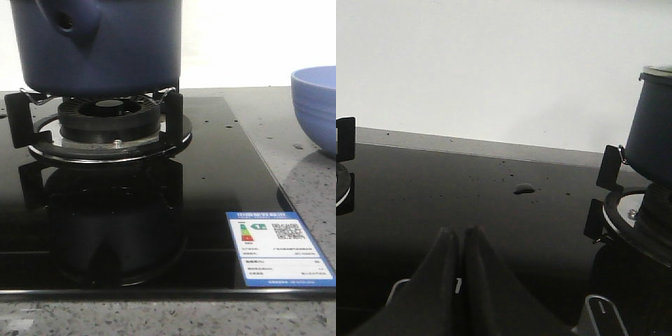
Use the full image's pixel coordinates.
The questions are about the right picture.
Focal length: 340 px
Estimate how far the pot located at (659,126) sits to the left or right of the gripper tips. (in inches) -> Best guess: 6.5 in right.
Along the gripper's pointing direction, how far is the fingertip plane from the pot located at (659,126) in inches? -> Roughly 7.0 in.
